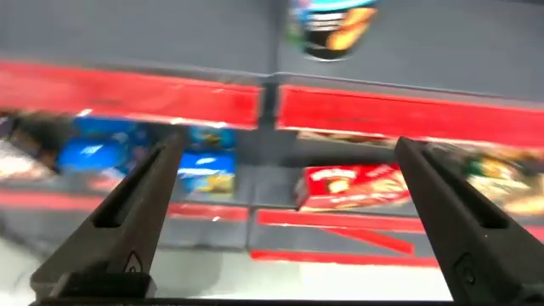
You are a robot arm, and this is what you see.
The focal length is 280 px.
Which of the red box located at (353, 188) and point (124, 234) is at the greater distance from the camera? red box located at (353, 188)
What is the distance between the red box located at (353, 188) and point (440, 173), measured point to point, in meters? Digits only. 0.390
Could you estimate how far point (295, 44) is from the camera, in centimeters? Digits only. 22.5
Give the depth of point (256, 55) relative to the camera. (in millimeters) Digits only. 224
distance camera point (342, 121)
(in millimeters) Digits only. 232
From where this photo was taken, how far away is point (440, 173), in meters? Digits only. 0.101
